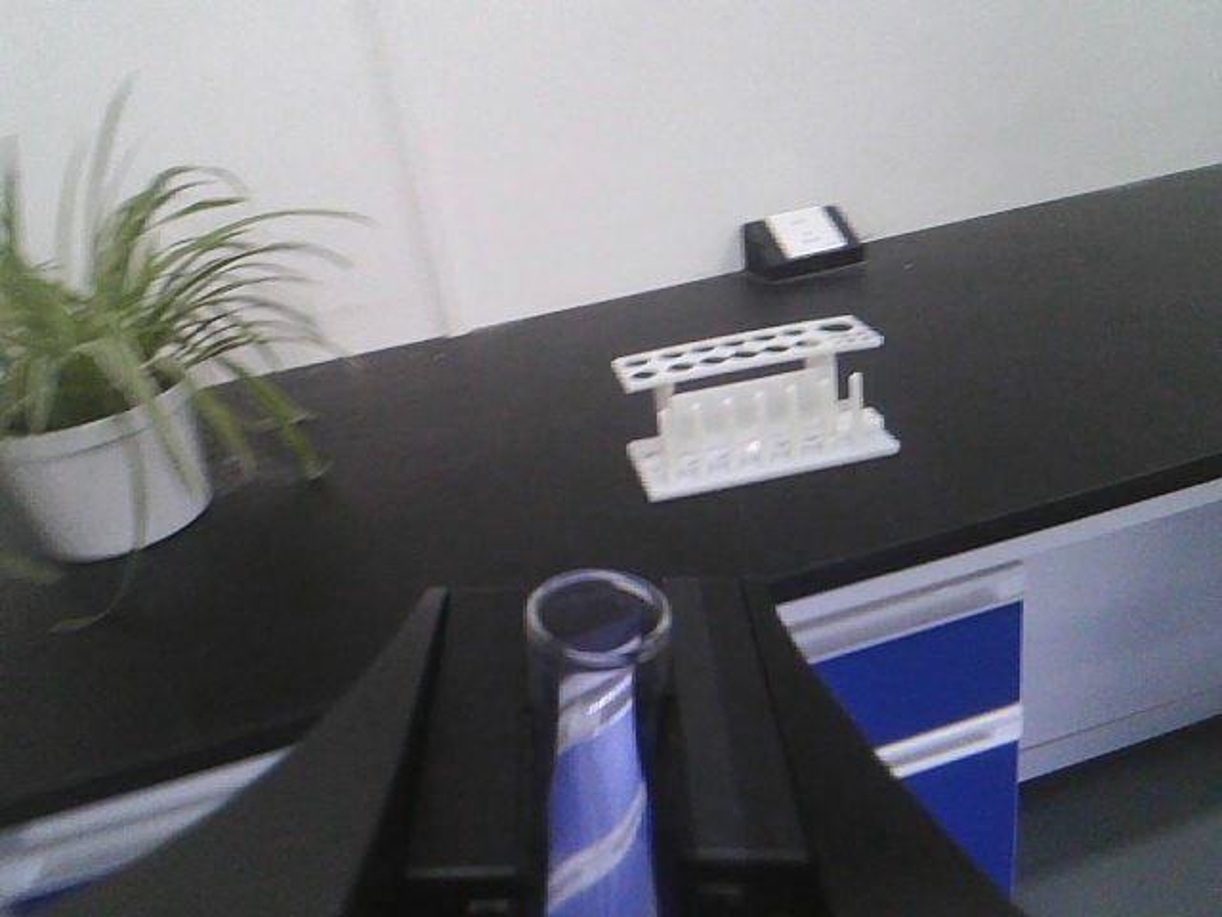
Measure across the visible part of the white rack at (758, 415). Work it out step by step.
True size ≈ 13.0 cm
Endpoints: (743, 336), (770, 478)
Size in pixels = sqrt((770 - 743)^2 + (478 - 336)^2) = 145 px
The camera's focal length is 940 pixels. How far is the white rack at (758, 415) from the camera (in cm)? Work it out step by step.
Distance from the camera = focal length * true size / size in pixels = 940 * 13.0 / 145 = 84.3 cm
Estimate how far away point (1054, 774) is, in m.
1.452
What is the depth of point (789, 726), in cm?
8.8
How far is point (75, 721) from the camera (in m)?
0.629
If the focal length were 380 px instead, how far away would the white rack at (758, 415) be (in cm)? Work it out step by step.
Distance from the camera = focal length * true size / size in pixels = 380 * 13.0 / 145 = 34.1 cm
